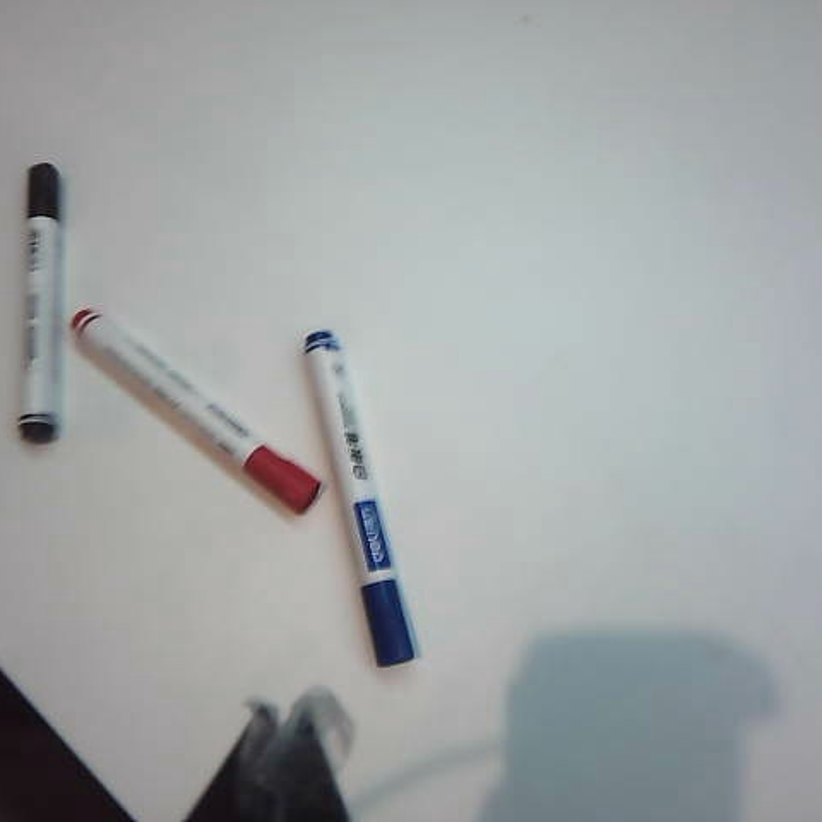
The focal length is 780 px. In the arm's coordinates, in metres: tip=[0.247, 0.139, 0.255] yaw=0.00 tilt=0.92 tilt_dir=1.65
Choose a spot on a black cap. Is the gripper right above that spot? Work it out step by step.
Black cap: at (43, 192)
Going straight down, the gripper lands at: (398, 710)
Error right in the image ≈ -0.178 m
Error up in the image ≈ 0.237 m
Image right, in the arm's axes = (cos(yaw), sin(yaw)) = (cos(0.00), sin(0.00)) = (1.000, 0.000)
Image up, in the arm's axes = (-sin(yaw), cos(yaw)) = (0.000, 1.000)
Move = error right × image right + error up × image up = -0.178 × (1.000, 0.000) + 0.237 × (0.000, 1.000) = (-0.178, 0.237) m
Target = tip + move = (0.247, 0.139) + (-0.178, 0.237) = (0.069, 0.376) m
Length of the move = √((-0.178)² + 0.237²) = 0.296 m
Lined up (within 0.02 m)? 0.296 ≥ 0.02, so no
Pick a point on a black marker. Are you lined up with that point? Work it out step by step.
Black marker: at (38, 423)
Going straight down, the gripper lands at: (398, 710)
Error right in the image ≈ -0.161 m
Error up in the image ≈ 0.115 m
Image right, in the arm's axes = (cos(yaw), sin(yaw)) = (cos(0.00), sin(0.00)) = (1.000, 0.000)
Image up, in the arm's axes = (-sin(yaw), cos(yaw)) = (0.000, 1.000)
Move = error right × image right + error up × image up = -0.161 × (1.000, 0.000) + 0.115 × (0.000, 1.000) = (-0.161, 0.115) m
Target = tip + move = (0.247, 0.139) + (-0.161, 0.115) = (0.086, 0.254) m
Length of the move = √((-0.161)² + 0.115²) = 0.198 m
Lined up (within 0.02 m)? 0.198 ≥ 0.02, so no
